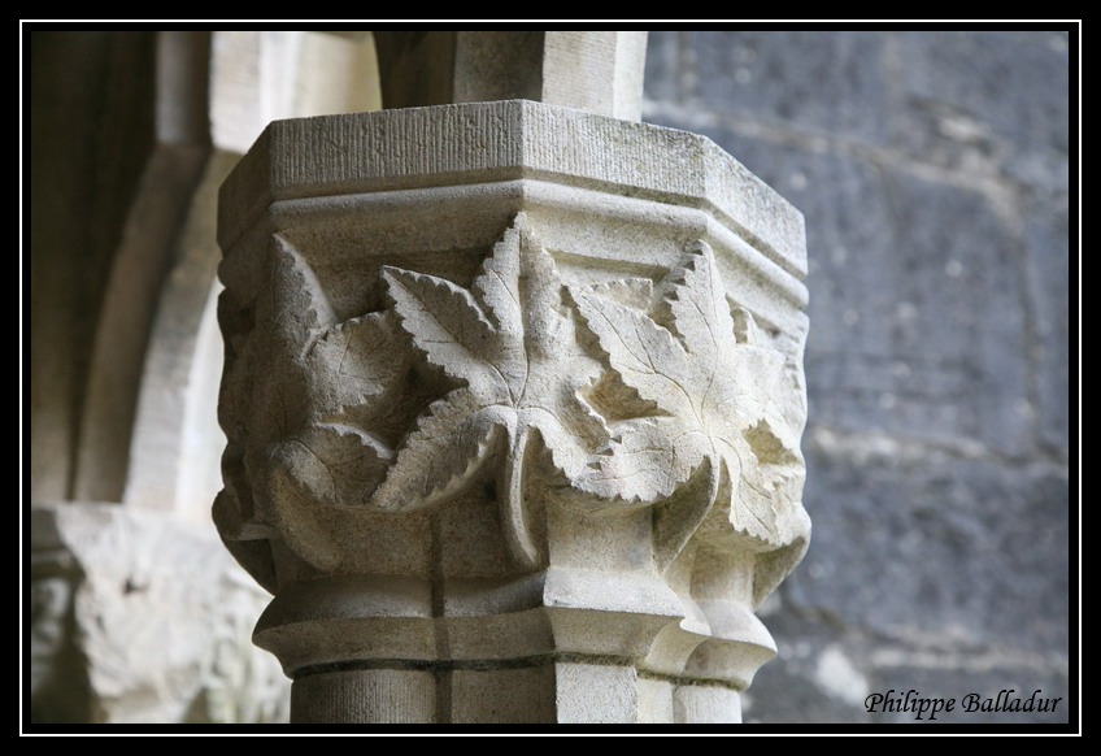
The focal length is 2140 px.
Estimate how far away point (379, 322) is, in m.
1.173
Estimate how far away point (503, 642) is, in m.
1.176
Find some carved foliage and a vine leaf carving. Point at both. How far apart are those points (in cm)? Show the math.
Carved foliage: pixel (523, 395), depth ≈ 114.4 cm
Vine leaf carving: pixel (495, 382), depth ≈ 114.4 cm
Difference across the image ≈ 1.7 cm
Depth difference = 114.4 − 114.4 = 0.0 cm
Straight-line distance = √(difference across the image² + depth difference²) = √(1.7² + 0.0²) = 1.7 cm
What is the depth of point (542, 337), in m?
1.154
